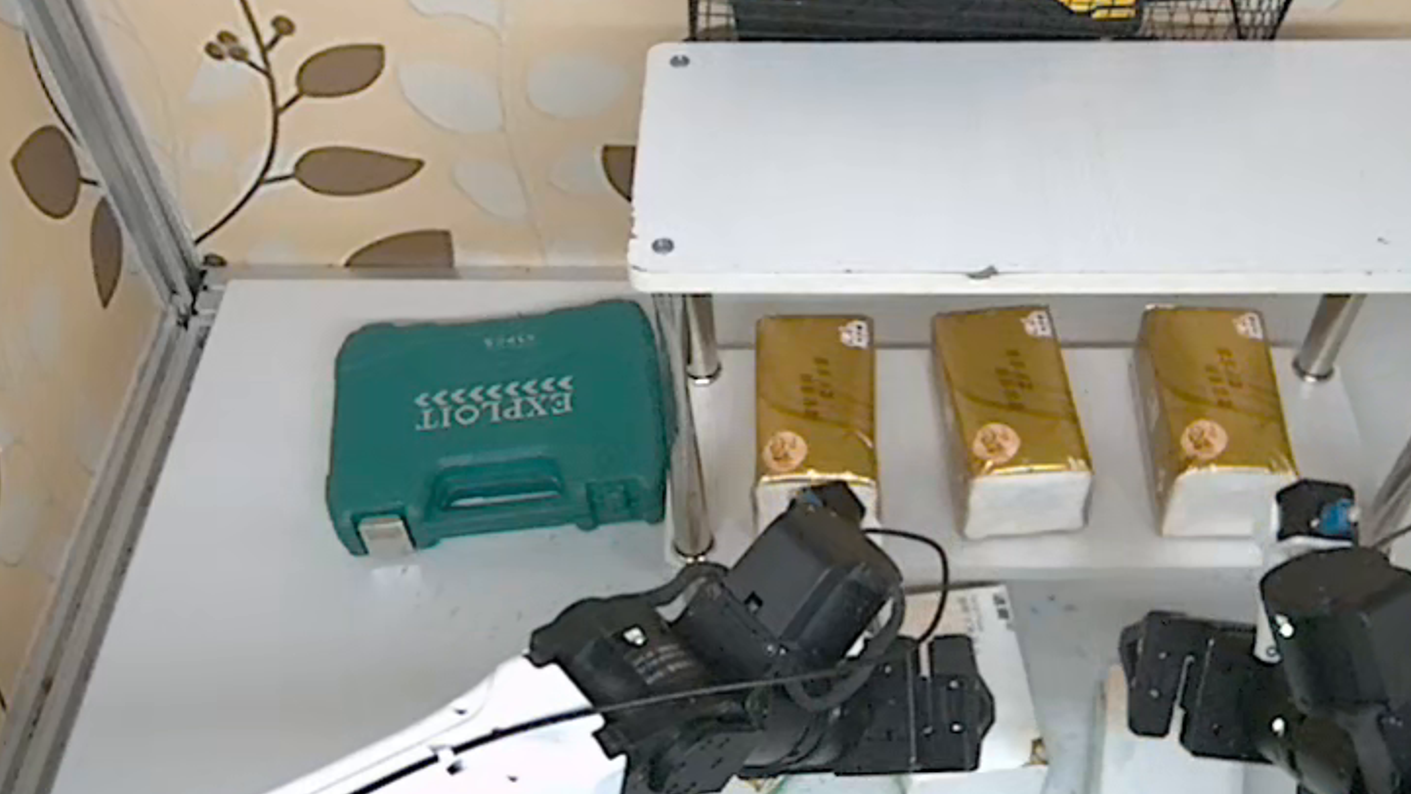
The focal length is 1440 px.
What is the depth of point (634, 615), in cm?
58.6
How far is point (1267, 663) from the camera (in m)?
0.730
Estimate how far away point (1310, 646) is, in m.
0.625
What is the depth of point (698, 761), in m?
0.569
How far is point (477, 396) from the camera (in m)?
1.083
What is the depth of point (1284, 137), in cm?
82.1
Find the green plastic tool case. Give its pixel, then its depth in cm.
(452, 427), 106.6 cm
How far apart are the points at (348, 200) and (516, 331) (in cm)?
21.6
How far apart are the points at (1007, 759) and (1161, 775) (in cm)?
9.5
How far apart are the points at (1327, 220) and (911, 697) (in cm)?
34.5
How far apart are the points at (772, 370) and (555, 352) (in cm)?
20.1
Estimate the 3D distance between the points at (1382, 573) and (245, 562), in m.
0.791
